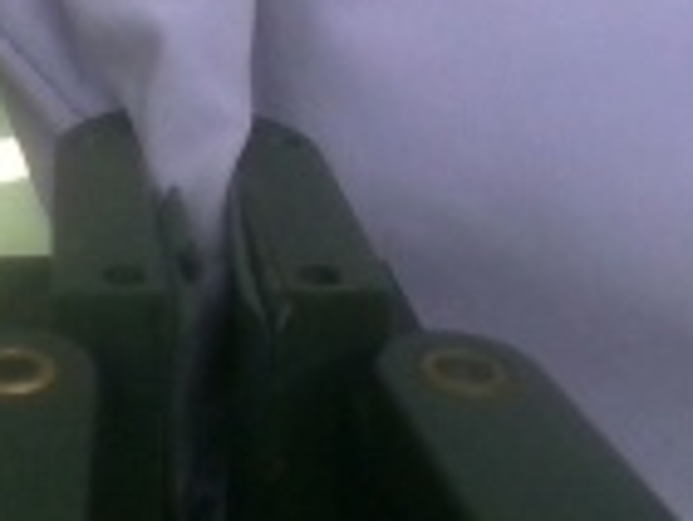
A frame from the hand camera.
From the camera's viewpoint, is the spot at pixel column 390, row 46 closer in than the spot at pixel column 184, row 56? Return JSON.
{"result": false}
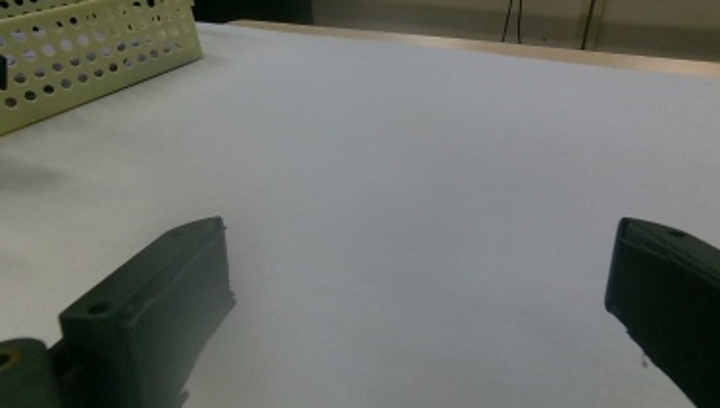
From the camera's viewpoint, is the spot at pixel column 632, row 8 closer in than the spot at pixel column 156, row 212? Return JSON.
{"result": false}
